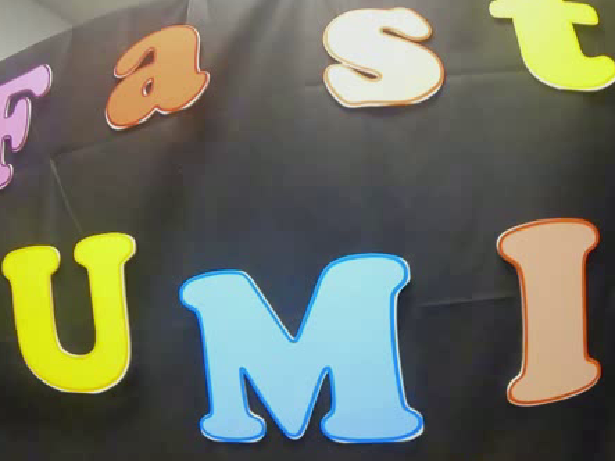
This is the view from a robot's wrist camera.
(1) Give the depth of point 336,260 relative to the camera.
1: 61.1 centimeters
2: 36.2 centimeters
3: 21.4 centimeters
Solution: 1
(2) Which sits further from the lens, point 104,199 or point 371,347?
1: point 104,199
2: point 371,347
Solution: 1
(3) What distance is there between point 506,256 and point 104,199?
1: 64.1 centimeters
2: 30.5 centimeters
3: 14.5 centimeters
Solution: 1
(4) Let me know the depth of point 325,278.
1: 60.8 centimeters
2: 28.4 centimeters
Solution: 1
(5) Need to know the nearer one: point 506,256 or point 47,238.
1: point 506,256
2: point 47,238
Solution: 1
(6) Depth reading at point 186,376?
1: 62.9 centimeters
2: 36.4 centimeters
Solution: 1
